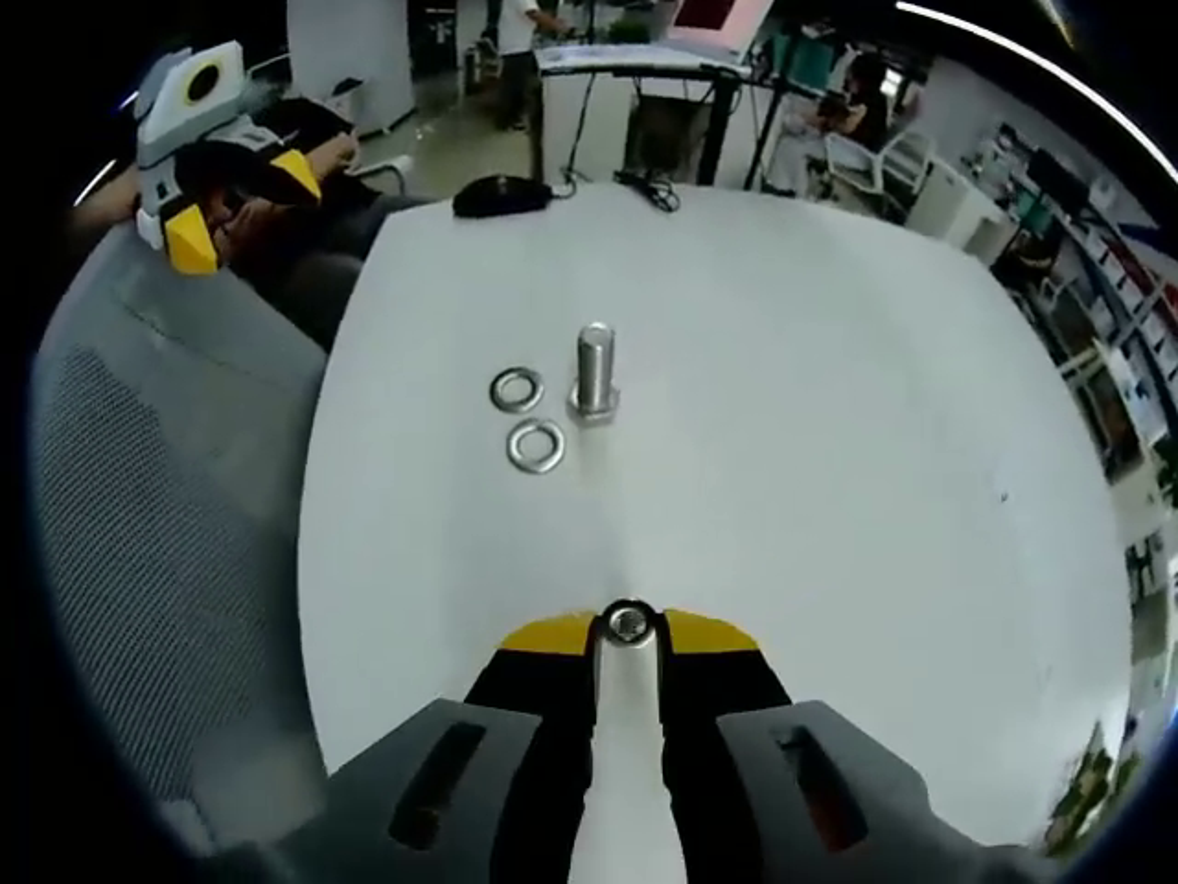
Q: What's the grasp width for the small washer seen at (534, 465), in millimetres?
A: 35
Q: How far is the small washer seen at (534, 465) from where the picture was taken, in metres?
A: 0.227
